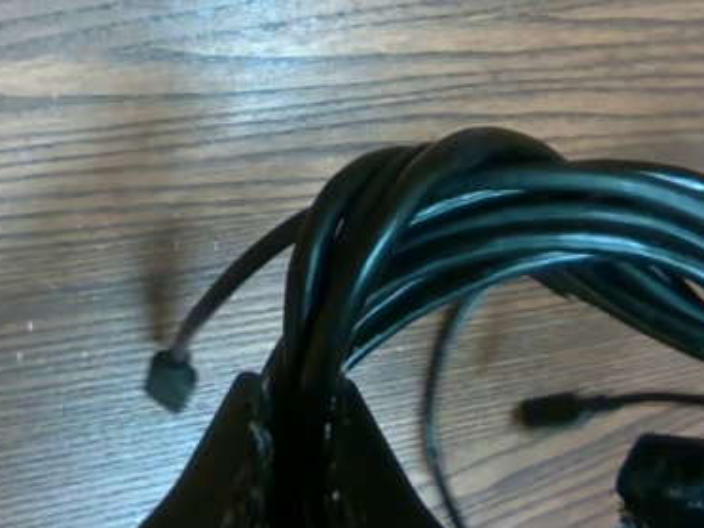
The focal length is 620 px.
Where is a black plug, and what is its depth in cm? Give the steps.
Position in the image: (173, 373)
Edges: (158, 402), (180, 358)
Size in pixels = sqrt((180 - 158)^2 + (402 - 358)^2) = 49 px
Real size: about 1.7 cm
Depth = focal length * real size / size in pixels = 620 * 1.7 / 49 = 21.5 cm
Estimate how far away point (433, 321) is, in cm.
23.2
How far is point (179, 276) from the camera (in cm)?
20.9
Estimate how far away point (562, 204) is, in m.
0.104
